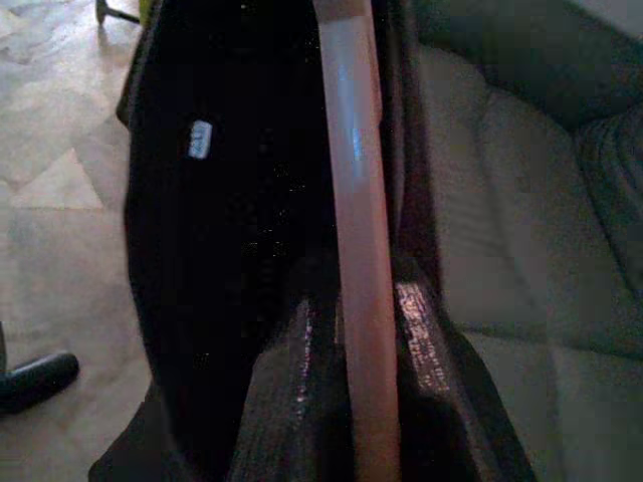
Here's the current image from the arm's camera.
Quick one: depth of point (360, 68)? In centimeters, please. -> The camera is 6 cm from point (360, 68).
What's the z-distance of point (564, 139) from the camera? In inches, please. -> About 33 in from the camera.
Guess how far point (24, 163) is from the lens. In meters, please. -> Point (24, 163) sits about 0.82 m away.
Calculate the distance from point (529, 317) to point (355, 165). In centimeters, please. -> Close to 57 cm.
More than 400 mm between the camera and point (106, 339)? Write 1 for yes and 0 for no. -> 1
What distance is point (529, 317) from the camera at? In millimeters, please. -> About 539 mm.
